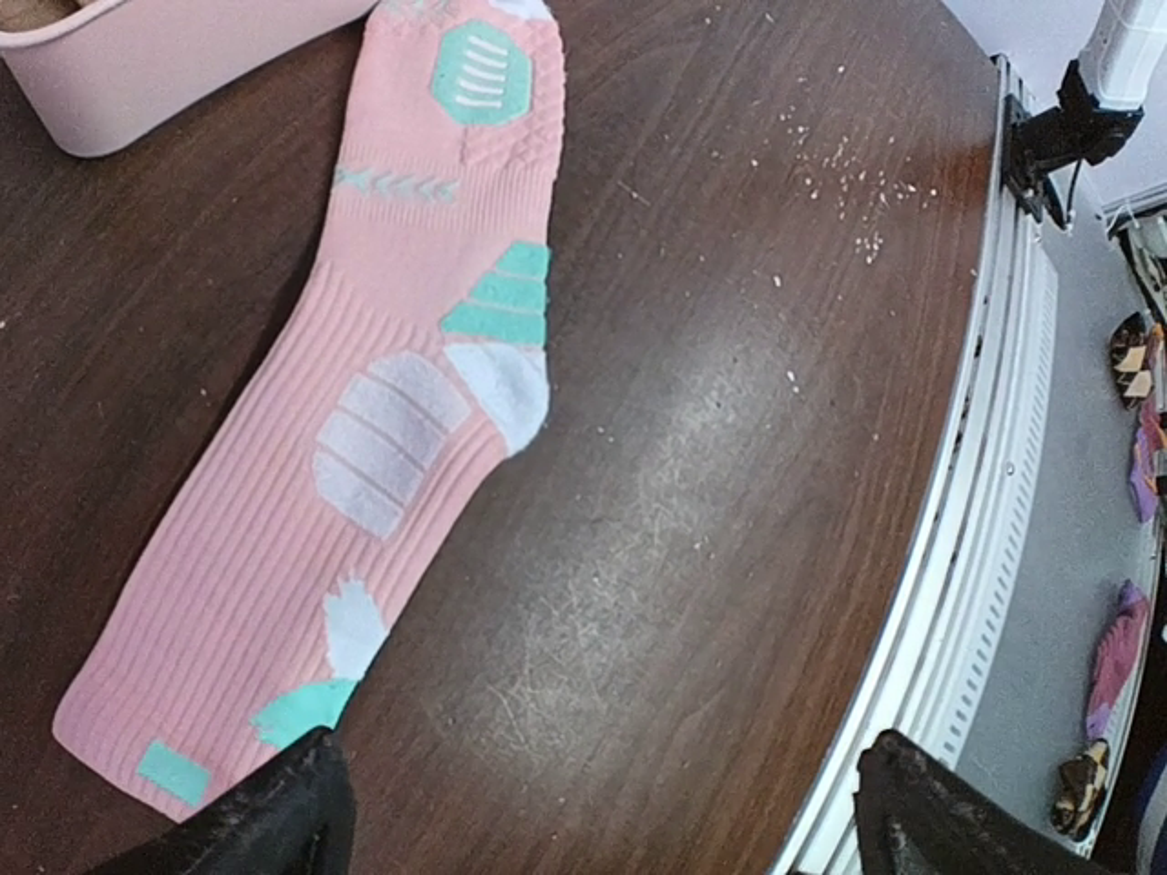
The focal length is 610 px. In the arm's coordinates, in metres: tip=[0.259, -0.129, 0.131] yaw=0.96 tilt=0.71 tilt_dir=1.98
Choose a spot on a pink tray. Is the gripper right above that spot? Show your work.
Pink tray: pixel (119, 81)
Going straight down, the gripper lands at: (459, 655)
Gap right in the picture ≈ -0.150 m
Gap up in the picture ≈ 0.192 m
Picture right, in the arm's axes = (cos(yaw), sin(yaw)) = (cos(0.96), sin(0.96)) = (0.574, 0.819)
Picture up, in the arm's axes = (-sin(yaw), cos(yaw)) = (-0.819, 0.574)
Move = gap right × picture right + gap up × picture up = -0.150 × (0.574, 0.819) + 0.192 × (-0.819, 0.574) = (-0.243, -0.013) m
New position = tip + move = (0.259, -0.129) + (-0.243, -0.013) = (0.016, -0.142) m
Length of the move = √((-0.243)² + (-0.013)²) = 0.243 m
Lined up (within 0.02 m)? 0.243 ≥ 0.02, so no
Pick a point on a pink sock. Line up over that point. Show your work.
Pink sock: pixel (403, 381)
Going straight down, the gripper lands at: (459, 655)
Gap right in the picture ≈ -0.024 m
Gap up in the picture ≈ 0.094 m
Picture right, in the arm's axes = (cos(yaw), sin(yaw)) = (cos(0.96), sin(0.96)) = (0.574, 0.819)
Picture up, in the arm's axes = (-sin(yaw), cos(yaw)) = (-0.819, 0.574)
Move = gap right × picture right + gap up × picture up = -0.024 × (0.574, 0.819) + 0.094 × (-0.819, 0.574) = (-0.091, 0.034) m
New position = tip + move = (0.259, -0.129) + (-0.091, 0.034) = (0.168, -0.095) m
Length of the move = √((-0.091)² + 0.034²) = 0.097 m
Lined up before moving (within 0.02 m)? 0.097 ≥ 0.02, so no
